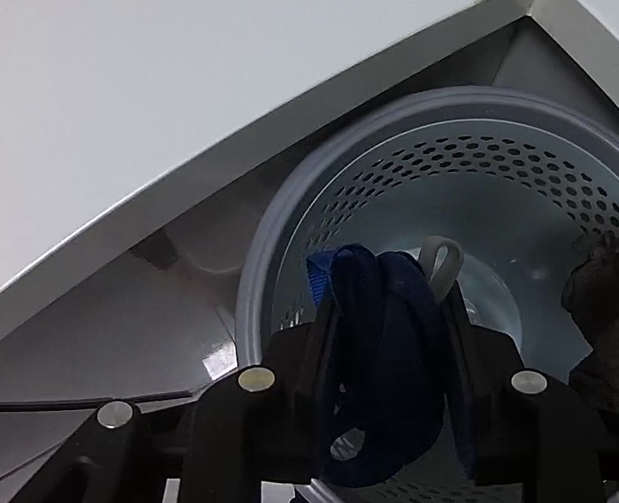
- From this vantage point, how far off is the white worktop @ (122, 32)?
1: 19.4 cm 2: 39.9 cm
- 1
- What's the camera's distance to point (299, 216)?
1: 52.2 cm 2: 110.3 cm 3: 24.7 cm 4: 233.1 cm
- 3
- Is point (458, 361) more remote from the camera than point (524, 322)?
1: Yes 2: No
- 2
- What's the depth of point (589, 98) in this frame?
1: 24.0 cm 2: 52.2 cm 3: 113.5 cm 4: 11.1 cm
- 1
